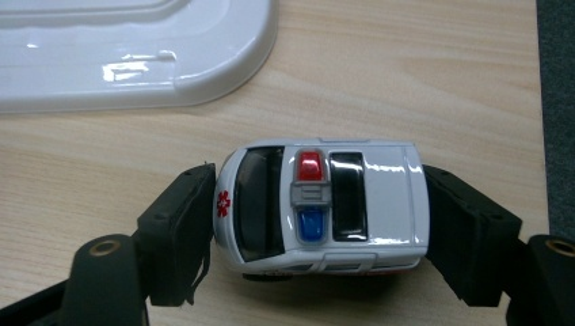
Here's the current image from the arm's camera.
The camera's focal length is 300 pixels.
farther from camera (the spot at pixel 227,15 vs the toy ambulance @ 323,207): spot at pixel 227,15
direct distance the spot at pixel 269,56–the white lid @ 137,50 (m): 0.054
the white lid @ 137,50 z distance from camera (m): 0.120
